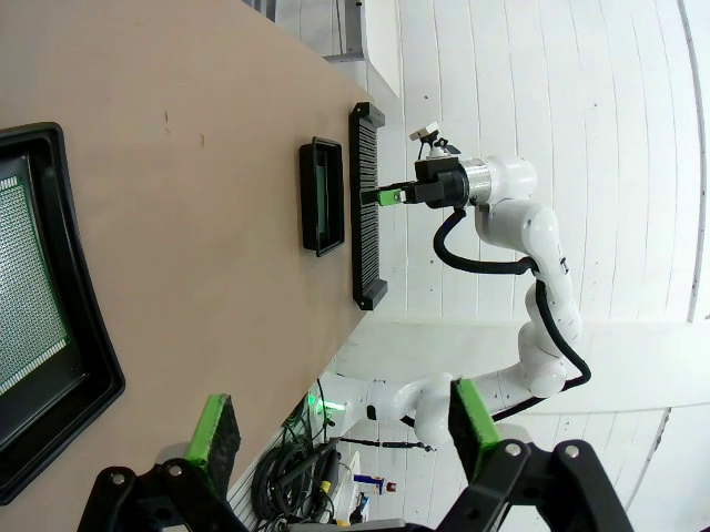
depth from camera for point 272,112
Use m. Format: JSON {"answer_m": 0.506}
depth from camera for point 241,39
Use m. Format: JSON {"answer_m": 0.410}
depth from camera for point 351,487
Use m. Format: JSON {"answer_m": 1.191}
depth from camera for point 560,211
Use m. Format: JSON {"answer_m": 1.872}
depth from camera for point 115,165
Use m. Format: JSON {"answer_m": 0.263}
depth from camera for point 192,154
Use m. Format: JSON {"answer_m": 0.355}
